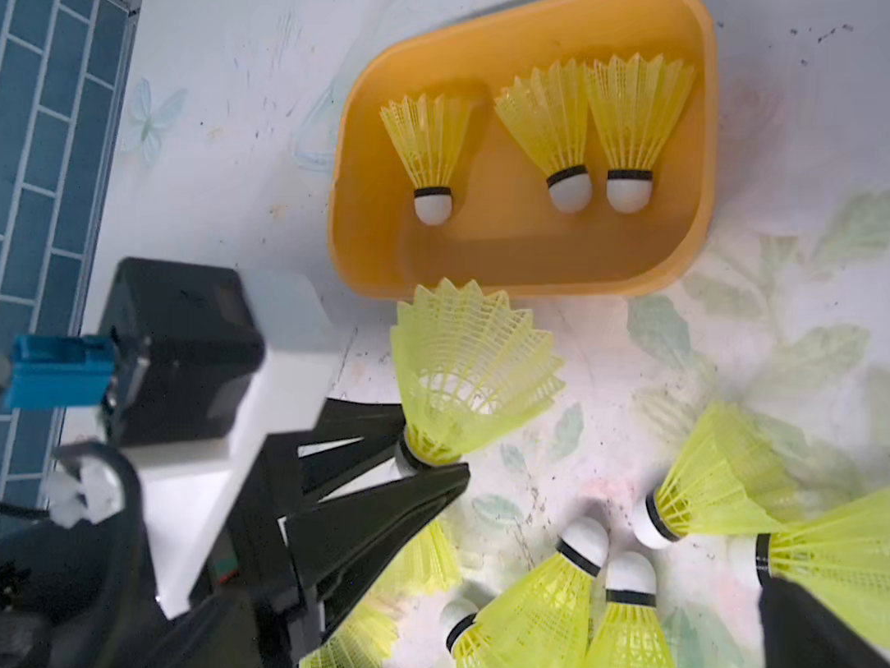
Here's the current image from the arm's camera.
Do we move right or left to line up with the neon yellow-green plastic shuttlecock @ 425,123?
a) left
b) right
a) left
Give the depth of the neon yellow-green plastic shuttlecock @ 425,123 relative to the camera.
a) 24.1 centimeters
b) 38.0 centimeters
b) 38.0 centimeters
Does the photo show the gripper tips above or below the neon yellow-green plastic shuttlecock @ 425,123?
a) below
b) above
a) below
